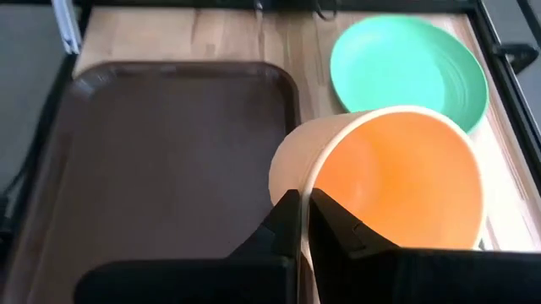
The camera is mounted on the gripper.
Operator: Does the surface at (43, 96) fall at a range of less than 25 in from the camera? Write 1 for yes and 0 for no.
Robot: 1
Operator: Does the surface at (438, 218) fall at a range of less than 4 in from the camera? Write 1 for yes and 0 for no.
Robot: 0
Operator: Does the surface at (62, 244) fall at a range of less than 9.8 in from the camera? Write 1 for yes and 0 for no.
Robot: 0
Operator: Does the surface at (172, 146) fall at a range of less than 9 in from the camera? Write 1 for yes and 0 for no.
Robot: 0
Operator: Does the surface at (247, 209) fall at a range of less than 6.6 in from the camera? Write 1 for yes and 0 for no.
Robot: 0
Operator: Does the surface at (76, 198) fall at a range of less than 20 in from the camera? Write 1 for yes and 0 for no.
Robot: 1
